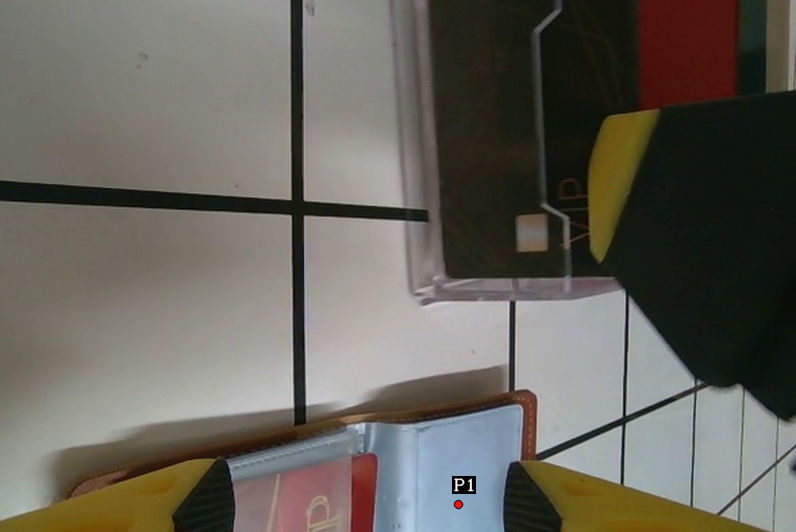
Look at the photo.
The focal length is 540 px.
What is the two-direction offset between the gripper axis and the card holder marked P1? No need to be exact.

Right 31 mm, then down 72 mm.

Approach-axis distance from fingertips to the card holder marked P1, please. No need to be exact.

About 60 mm.

